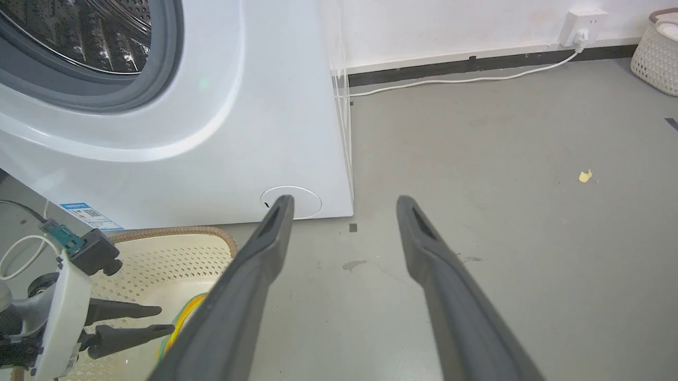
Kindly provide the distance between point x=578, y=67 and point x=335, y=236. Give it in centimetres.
92.3 cm
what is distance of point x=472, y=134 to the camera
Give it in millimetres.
691 mm
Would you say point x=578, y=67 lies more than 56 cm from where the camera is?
Yep
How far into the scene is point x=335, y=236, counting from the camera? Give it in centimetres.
57.4 cm
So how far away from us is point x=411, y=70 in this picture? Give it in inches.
32.9 in
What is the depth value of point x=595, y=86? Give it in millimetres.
734 mm
